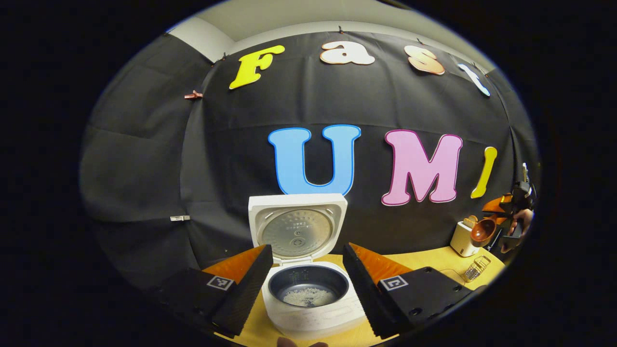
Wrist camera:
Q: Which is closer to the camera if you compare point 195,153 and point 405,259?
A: point 405,259
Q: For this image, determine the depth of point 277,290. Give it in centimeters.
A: 31.8
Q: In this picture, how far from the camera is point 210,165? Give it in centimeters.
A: 65.3
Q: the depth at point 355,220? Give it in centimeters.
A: 56.2
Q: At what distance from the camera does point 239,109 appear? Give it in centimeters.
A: 57.9
